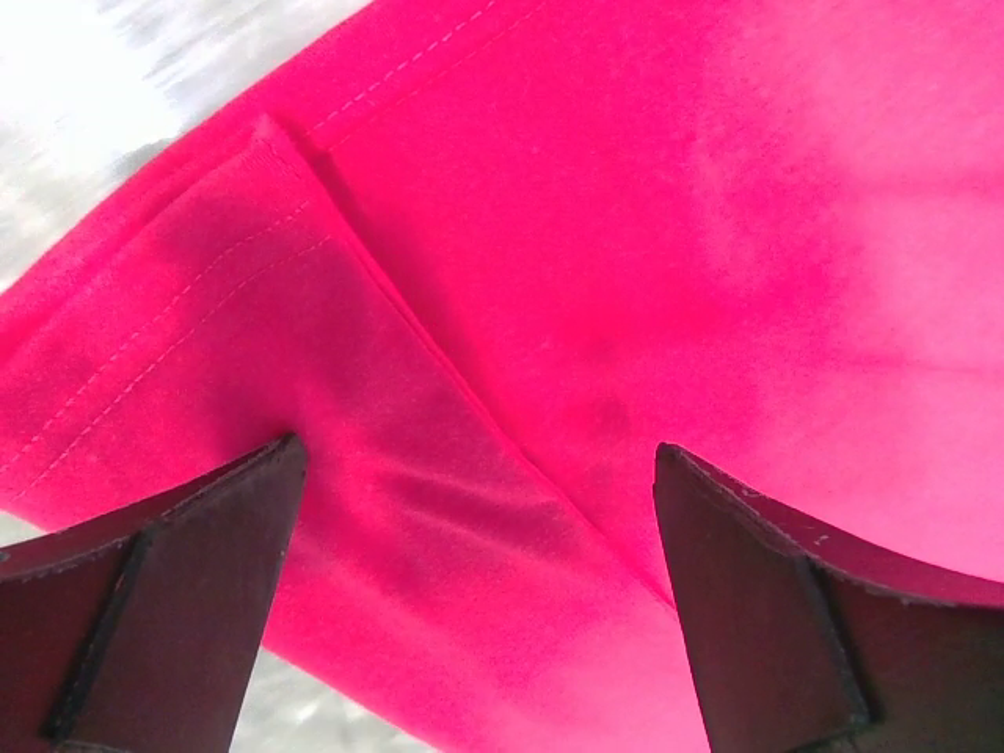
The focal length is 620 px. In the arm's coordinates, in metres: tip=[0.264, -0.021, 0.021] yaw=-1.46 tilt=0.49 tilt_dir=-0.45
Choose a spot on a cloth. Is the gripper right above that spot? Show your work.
Cloth: pixel (628, 236)
Where the gripper would land: (467, 435)
Gap right in the picture ≈ 0.040 m
Gap up in the picture ≈ 0.049 m
Picture right, in the arm's axes = (cos(yaw), sin(yaw)) = (cos(-1.46), sin(-1.46)) = (0.111, -0.994)
Picture up, in the arm's axes = (-sin(yaw), cos(yaw)) = (0.994, 0.111)
Move = gap right · picture right + gap up · picture up = 0.040 · (0.111, -0.994) + 0.049 · (0.994, 0.111) = (0.053, -0.034) m
New position = tip + move = (0.264, -0.021) + (0.053, -0.034) = (0.317, -0.055) m
Length of the move = √(0.053² + (-0.034)²) = 0.063 m
Lined up (within 0.02 m)? 0.063 ≥ 0.02, so no
